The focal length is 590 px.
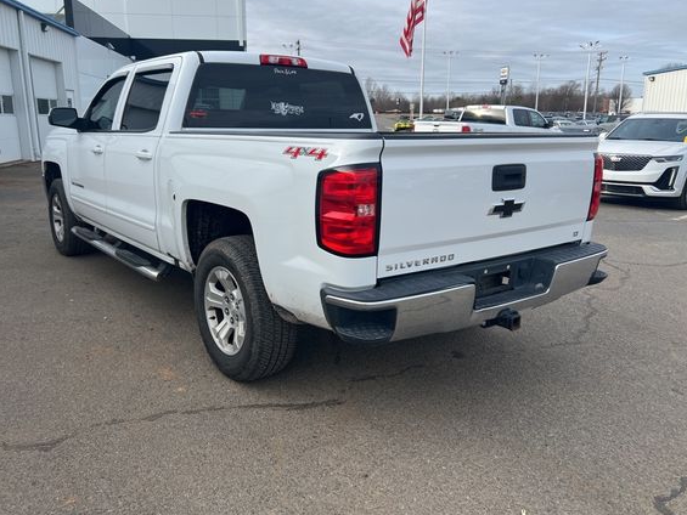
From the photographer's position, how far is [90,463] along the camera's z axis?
2791 millimetres

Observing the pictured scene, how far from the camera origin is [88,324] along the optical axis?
179 inches

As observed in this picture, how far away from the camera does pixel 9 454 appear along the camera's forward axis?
2.83 metres

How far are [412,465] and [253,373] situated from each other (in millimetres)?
1073

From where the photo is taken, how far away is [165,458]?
2854 millimetres

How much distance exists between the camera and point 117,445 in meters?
2.95

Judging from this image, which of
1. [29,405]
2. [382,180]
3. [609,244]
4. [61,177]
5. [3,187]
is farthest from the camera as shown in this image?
[3,187]

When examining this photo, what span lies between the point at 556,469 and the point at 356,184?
1657 mm

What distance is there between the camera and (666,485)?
2.77 meters

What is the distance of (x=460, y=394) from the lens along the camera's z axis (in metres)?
3.60

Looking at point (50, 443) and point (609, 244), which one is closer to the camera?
point (50, 443)

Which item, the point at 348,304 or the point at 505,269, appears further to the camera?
the point at 505,269

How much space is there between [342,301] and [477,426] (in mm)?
1139

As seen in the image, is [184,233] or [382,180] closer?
[382,180]

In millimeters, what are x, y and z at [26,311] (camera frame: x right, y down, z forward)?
(-2605, 444, 4808)

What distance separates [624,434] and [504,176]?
1500mm

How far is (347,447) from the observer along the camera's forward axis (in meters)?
3.01

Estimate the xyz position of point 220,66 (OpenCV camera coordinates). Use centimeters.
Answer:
(-90, -140, 428)

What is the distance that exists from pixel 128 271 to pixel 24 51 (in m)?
14.6

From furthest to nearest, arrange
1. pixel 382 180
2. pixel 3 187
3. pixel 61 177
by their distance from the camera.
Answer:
pixel 3 187
pixel 61 177
pixel 382 180

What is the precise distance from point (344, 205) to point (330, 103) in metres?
2.44

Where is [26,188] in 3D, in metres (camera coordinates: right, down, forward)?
(-6.79, -1.47, 12.48)

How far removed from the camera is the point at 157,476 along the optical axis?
8.91ft
